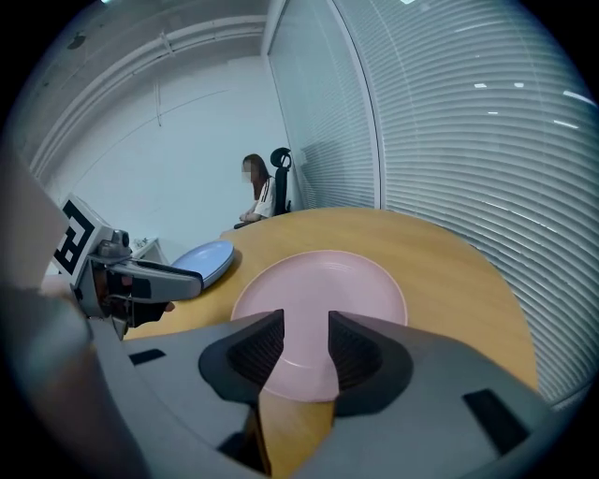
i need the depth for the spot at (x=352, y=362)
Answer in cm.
6.3 centimeters.
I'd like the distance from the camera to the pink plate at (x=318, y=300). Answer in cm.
23.3 centimeters.
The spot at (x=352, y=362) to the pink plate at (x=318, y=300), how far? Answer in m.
0.174 meters.
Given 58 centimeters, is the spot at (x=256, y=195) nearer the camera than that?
No.
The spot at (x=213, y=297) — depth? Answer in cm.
28.4 centimeters.
